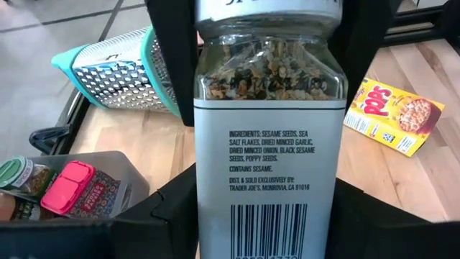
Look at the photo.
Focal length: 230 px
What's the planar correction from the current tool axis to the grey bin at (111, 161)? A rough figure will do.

Aligning the claw with the grey bin at (111, 161) in gripper coordinates takes 7 inches left and 4 inches down.

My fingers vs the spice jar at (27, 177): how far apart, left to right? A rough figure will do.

Taken left-right from the claw, the spice jar at (27, 177) is located 11 inches left.

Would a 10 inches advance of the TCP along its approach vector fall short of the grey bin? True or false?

false

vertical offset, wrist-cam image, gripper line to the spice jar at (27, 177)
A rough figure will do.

Seen from the wrist camera, the spice jar at (27, 177) sits off the gripper axis vertically, at 4 inches down.

